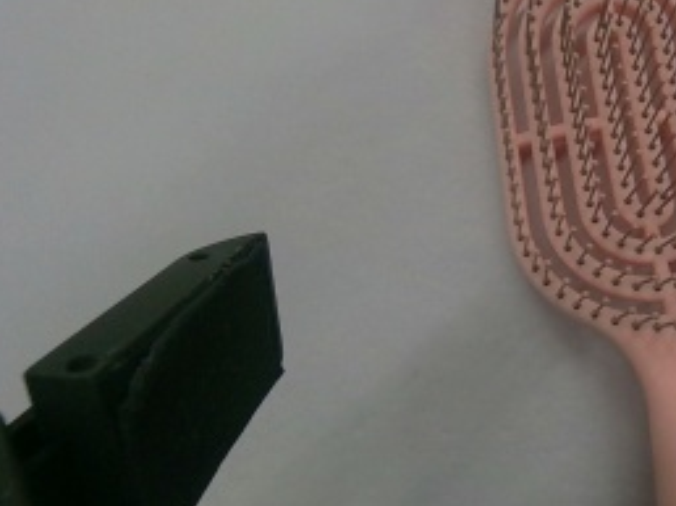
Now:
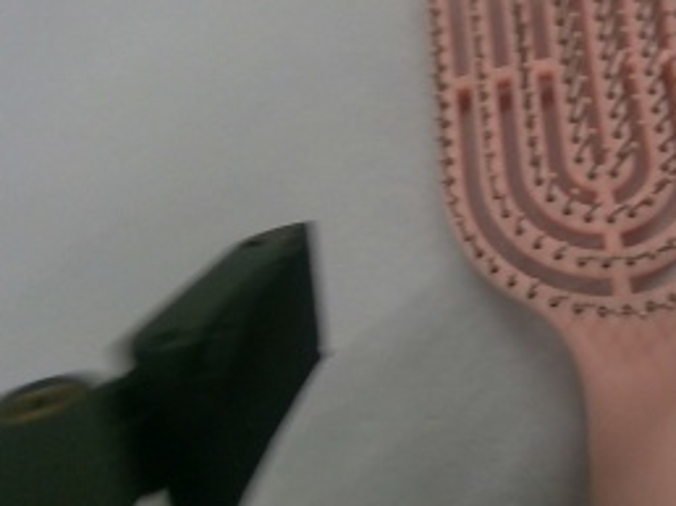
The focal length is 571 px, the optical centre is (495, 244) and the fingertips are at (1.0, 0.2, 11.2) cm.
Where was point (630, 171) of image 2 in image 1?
[672, 211]
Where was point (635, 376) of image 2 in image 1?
out of view
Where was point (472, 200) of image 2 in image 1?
[537, 237]
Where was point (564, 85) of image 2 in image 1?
[612, 139]
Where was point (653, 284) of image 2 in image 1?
out of view
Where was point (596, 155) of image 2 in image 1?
[643, 198]
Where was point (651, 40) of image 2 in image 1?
out of view
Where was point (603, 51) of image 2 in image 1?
[644, 110]
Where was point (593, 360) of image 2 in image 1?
[652, 369]
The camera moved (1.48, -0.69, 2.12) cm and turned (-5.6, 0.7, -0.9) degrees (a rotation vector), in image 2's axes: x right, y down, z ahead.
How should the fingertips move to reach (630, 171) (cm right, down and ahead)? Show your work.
Same point in image 1: (672, 211)
Lens distortion: small
With the camera's turn undone = (672, 211) rotated by (5.6, -0.7, 0.9) degrees = (667, 158)
Shift in x = 667 - 630 = 37 px
Pixels from centre = 667 - 495 = 172 px
Depth = (focal length * move right - pixels from centre * move ahead) / shift = (571 * 1.48 - 172 * 2.12) / 37 = (845.08 - 364.64) / 37 = 480.44 / 37 = 13.0 cm
Right of the camera = (x - centre x) * depth / focal length = (630 - 495) * 13.0 / 571 = 3.1 cm
Down from the camera = (y - centre y) * depth / focal length = (171 - 244) * 13.0 / 571 = -1.7 cm
Offset = (right, down, depth) - fingertips = (3.1, -1.7, 13.0) - (1.0, 0.2, 11.2) = (2.1, -1.9, 1.8) cm
Is that point where the fingertips would close? no
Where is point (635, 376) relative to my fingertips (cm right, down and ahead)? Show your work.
Same point in image 1: out of view, so can't triangulate
Depth by eye: about 11.7 cm
Right of the camera = (x - centre x) * depth / focal length = (635 - 495) * 11.7 / 571 = 2.9 cm
Down from the camera = (y - centre y) * depth / focal length = (376 - 244) * 11.7 / 571 = 2.7 cm
Offset = (right, down, depth) - fingertips = (2.9, 2.7, 11.7) - (1.0, 0.2, 11.2) = (1.9, 2.5, 0.5) cm
Is that point where the fingertips would close? no
